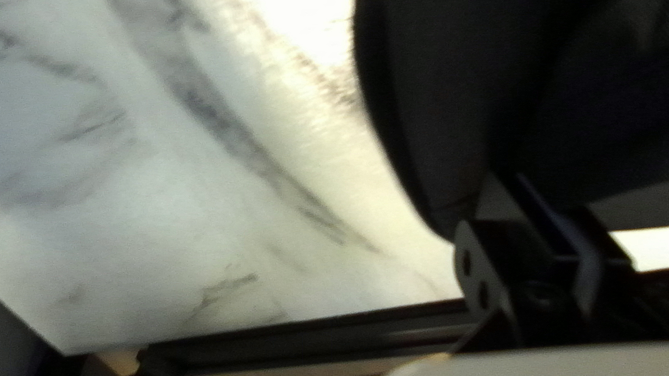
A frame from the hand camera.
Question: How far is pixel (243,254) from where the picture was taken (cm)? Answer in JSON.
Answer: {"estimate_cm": 28.3}

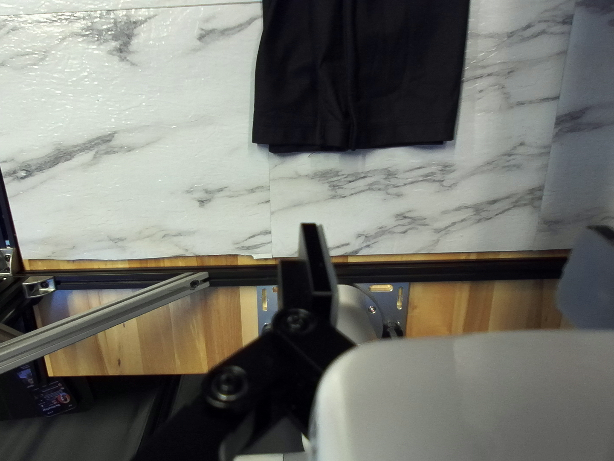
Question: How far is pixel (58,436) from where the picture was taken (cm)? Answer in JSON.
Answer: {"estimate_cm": 94.8}

